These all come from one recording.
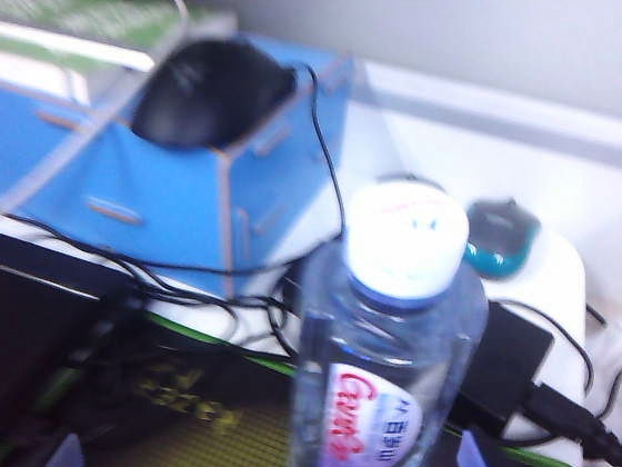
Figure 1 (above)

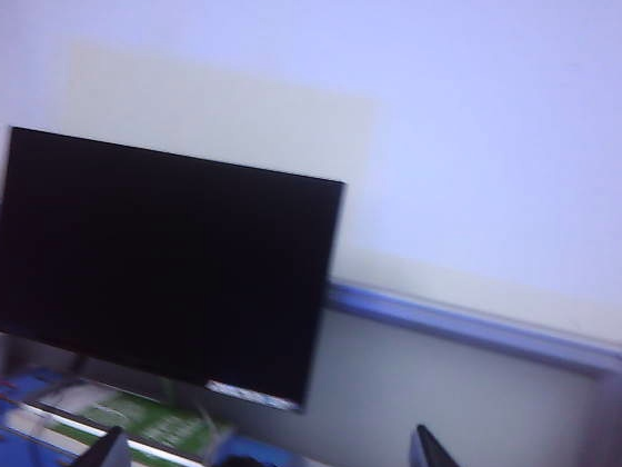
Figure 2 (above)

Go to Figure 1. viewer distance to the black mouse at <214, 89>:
29.4 centimetres
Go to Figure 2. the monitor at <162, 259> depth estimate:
73.0 centimetres
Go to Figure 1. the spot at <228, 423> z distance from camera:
28.4 centimetres
